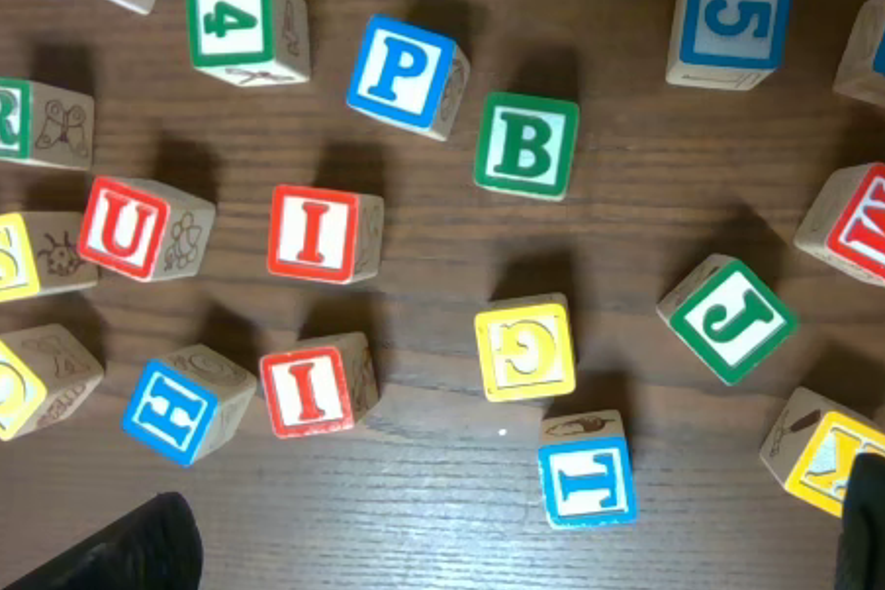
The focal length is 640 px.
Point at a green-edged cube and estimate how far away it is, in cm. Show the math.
Position in the image: (527, 146)
Opposite edges: (519, 195), (534, 96)
Span in the image = √((534 − 519)² + (195 − 96)²) = 100 px
True span ≈ 3.1 cm
Distance from the camera = focal length × true span / span in the image = 640 × 3.1 / 100 = 19.8 cm
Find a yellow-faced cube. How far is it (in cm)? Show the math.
Position in the image: (521, 326)
Opposite edges: (519, 300), (531, 397)
Span in the image = √((531 − 519)² + (397 − 300)²) = 98 px
True span ≈ 3.3 cm
Distance from the camera = focal length × true span / span in the image = 640 × 3.3 / 98 = 21.6 cm
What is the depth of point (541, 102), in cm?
19.9
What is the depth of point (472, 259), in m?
0.238
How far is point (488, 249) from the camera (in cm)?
23.7
